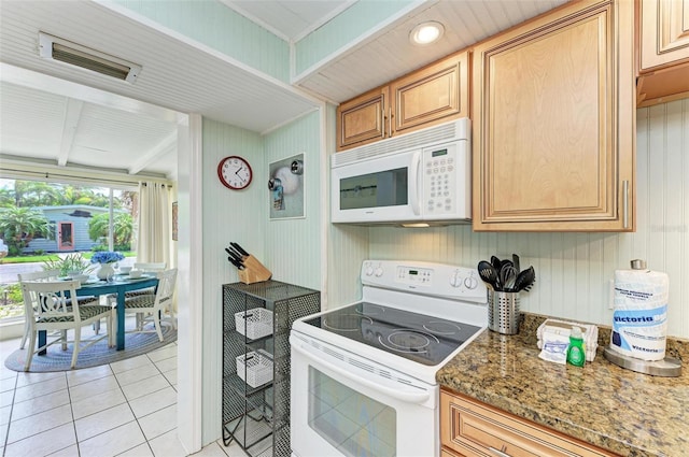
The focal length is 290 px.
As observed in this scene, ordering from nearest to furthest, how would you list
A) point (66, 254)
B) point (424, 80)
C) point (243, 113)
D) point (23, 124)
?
1. point (424, 80)
2. point (243, 113)
3. point (23, 124)
4. point (66, 254)

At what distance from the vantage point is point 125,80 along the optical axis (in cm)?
137

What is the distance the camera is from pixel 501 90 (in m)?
1.14

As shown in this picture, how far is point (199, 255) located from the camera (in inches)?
71.7

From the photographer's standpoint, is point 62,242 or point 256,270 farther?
point 62,242

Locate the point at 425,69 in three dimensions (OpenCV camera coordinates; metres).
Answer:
(0.38, -0.75, 1.36)

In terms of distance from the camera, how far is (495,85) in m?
1.15

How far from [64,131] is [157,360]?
8.59ft

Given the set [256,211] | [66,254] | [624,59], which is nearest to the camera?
[624,59]

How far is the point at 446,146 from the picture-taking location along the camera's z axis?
1222 mm

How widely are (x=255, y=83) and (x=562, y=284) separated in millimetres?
1708

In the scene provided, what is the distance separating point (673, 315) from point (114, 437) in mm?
3049

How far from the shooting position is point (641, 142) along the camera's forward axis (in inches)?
43.0

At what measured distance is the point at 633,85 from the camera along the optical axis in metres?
0.89

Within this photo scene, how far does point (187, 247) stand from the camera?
1.81 metres

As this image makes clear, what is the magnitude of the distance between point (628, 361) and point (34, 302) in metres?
4.50

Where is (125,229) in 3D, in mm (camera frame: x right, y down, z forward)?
(-3715, 18, 4902)

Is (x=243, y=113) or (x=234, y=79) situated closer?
(x=234, y=79)

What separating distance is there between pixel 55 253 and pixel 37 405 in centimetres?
298

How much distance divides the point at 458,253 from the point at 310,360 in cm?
92

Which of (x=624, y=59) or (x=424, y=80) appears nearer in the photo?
(x=624, y=59)

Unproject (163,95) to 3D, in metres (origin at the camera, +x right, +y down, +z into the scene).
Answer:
(-0.98, -0.72, 1.55)

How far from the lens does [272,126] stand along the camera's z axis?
203cm
